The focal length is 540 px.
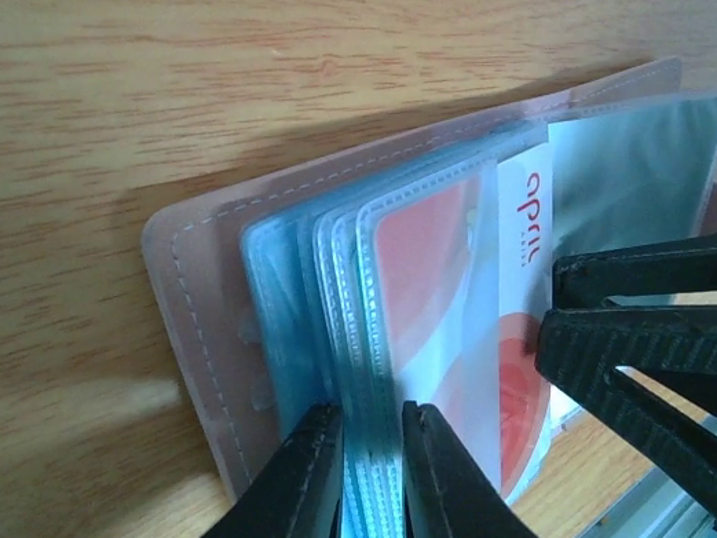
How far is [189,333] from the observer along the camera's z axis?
84mm

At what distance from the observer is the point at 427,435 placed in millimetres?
80

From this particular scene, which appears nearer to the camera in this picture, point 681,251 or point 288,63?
point 288,63

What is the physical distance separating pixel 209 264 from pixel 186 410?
0.090ft

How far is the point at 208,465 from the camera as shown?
9.8 centimetres

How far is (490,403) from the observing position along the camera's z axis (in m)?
0.117

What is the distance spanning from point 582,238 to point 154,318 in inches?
4.08

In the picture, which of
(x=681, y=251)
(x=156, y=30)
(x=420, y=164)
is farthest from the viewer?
(x=681, y=251)

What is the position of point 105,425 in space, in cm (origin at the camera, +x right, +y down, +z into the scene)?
(-3.9, 2.4, 8.5)

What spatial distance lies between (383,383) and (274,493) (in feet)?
0.103

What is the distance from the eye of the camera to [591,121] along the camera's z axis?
122mm

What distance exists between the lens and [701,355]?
10.1 cm

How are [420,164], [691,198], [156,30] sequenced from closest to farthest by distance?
[156,30] < [420,164] < [691,198]

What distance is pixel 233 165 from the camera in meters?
0.085

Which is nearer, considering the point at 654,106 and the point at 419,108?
the point at 419,108

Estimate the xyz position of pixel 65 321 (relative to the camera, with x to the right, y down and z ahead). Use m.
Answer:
(-0.041, 0.007, 0.077)

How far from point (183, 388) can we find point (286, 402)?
0.69 inches

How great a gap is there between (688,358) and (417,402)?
0.175 ft

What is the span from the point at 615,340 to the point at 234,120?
0.280 feet

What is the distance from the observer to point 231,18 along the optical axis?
0.258 feet

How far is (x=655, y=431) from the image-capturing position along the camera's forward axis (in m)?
0.112

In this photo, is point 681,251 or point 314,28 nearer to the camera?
point 314,28

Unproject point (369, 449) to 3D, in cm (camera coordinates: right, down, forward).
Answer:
(0.2, 3.2, 9.6)
